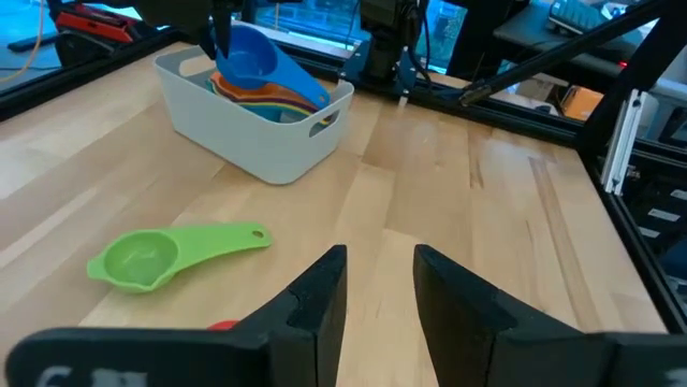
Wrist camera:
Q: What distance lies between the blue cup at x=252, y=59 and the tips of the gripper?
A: 34.4 cm
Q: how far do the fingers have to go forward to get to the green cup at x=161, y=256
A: 14.5 cm
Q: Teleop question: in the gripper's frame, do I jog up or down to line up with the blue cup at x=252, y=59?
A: up
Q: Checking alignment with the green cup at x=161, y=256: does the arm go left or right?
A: left
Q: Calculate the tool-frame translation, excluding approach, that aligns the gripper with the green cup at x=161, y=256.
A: 15.8 cm to the left, 8.2 cm down
